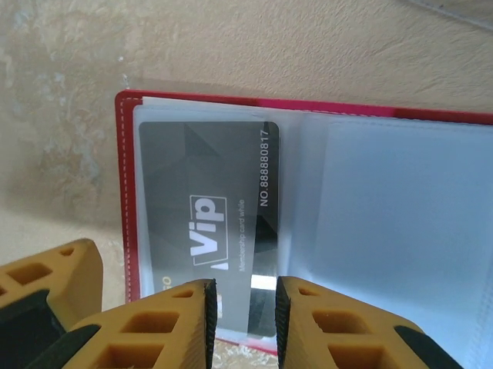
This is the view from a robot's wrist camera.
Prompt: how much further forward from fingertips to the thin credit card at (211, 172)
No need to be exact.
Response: 0.03 m

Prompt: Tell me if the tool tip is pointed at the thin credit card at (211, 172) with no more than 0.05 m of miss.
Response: yes

